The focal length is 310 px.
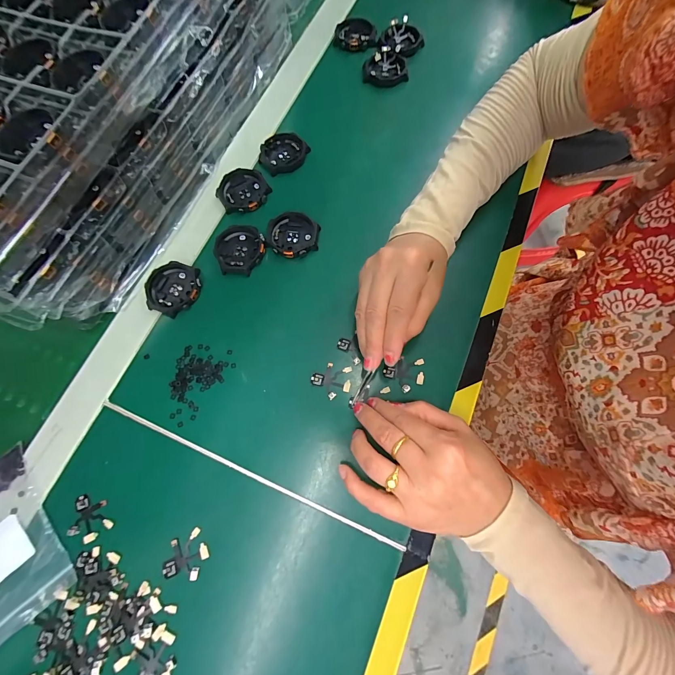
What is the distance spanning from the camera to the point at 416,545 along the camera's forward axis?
236mm

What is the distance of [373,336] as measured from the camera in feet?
0.791

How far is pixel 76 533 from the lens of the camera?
0.246m

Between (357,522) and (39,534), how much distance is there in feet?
0.828

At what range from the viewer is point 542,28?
1.500 feet

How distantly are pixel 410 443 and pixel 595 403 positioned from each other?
0.127 meters

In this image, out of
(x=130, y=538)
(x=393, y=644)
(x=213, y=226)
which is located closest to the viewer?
(x=393, y=644)

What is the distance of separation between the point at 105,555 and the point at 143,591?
0.042 meters

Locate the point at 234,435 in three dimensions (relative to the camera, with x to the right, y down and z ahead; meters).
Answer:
(-0.089, 0.084, 0.267)

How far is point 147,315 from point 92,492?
0.157 metres

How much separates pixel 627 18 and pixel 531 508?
0.333 m

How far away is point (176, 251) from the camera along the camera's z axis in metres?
0.322

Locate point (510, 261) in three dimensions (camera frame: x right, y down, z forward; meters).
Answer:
(0.174, -0.076, 0.312)

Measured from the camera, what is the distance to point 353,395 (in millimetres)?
274

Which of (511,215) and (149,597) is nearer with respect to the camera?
(149,597)

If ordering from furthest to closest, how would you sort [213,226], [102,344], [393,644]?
[213,226] > [102,344] > [393,644]

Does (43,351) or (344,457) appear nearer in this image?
(344,457)

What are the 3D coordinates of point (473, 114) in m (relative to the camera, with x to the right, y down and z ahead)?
(0.131, -0.215, 0.299)

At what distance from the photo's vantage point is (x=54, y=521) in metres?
0.248

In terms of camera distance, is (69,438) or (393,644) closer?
(393,644)

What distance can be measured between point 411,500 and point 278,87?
0.489 m

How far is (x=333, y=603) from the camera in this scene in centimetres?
22.8

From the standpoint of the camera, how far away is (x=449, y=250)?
0.272 m
